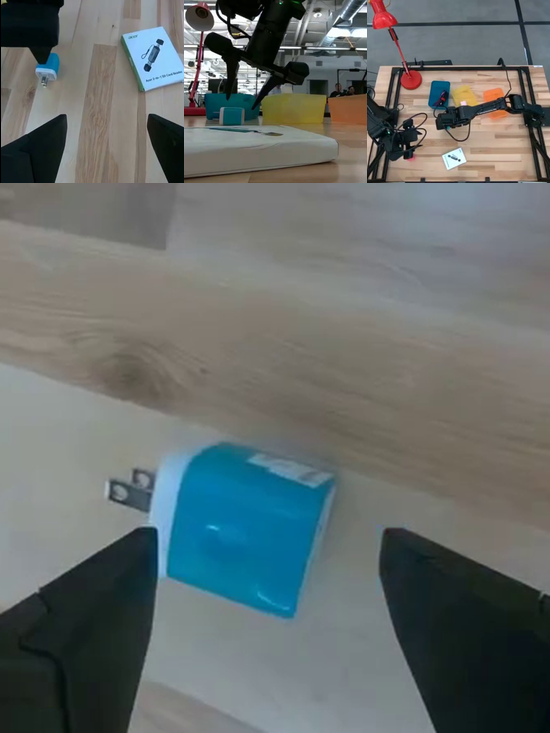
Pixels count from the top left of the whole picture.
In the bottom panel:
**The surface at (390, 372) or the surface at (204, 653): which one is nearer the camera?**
The surface at (390, 372).

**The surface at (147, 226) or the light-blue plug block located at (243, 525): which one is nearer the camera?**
The light-blue plug block located at (243, 525).

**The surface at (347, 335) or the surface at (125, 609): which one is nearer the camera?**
The surface at (125, 609).

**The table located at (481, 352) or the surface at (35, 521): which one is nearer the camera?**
The table located at (481, 352).

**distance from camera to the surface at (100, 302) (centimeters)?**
About 15 centimeters.

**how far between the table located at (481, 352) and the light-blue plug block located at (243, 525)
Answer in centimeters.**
About 7 centimeters.

